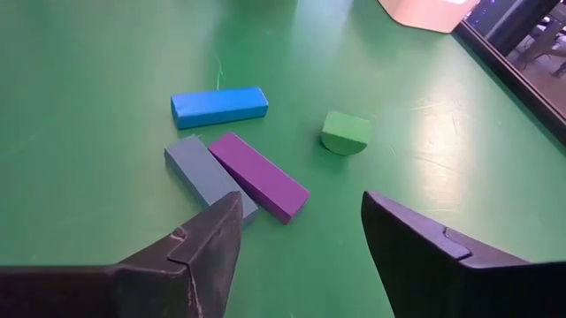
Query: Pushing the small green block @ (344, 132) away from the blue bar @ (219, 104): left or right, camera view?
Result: right
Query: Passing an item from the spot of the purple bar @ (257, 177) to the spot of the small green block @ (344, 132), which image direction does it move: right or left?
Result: right
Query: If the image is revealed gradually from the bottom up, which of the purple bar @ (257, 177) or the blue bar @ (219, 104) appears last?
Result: the blue bar
